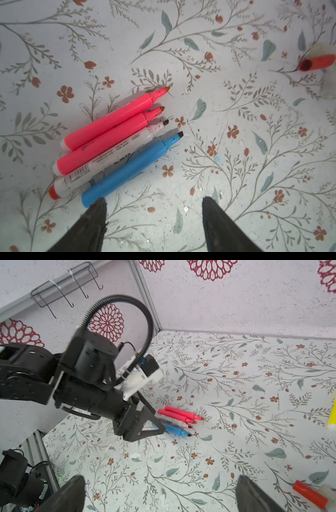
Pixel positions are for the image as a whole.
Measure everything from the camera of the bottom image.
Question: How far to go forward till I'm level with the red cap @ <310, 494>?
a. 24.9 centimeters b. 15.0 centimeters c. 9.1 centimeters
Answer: c. 9.1 centimeters

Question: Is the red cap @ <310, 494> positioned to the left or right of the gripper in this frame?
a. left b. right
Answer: b. right

